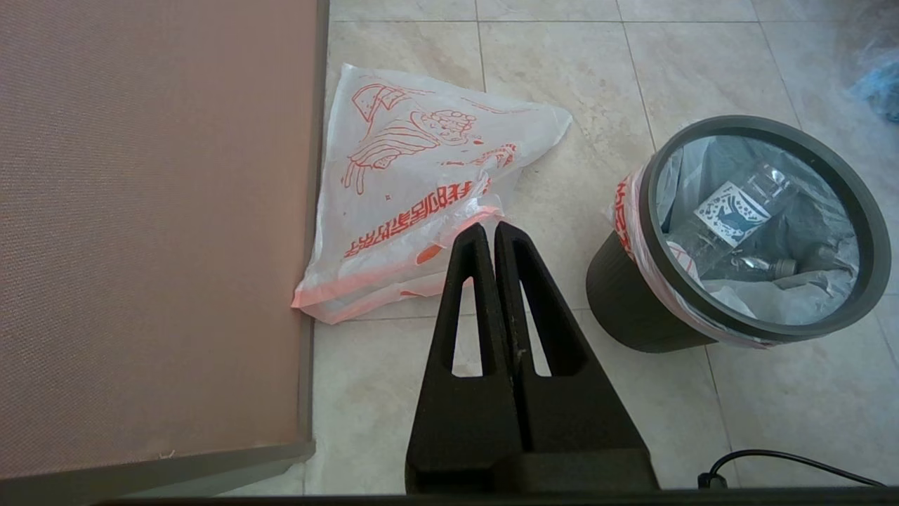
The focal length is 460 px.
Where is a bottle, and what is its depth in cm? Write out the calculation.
Position in the image: (750, 197)
Opposite edges: (713, 192), (749, 235)
Span in pixels = √((749 − 713)² + (235 − 192)²) = 56 px
Physical span ≈ 6.4 cm
Depth = focal length × physical span ÷ span in pixels = 460 × 6.4 ÷ 56 = 52.6 cm
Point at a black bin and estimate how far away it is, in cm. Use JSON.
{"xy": [635, 317], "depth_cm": 60.2}
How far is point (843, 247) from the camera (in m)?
0.492
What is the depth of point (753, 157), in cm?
54.5
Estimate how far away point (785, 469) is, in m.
0.669
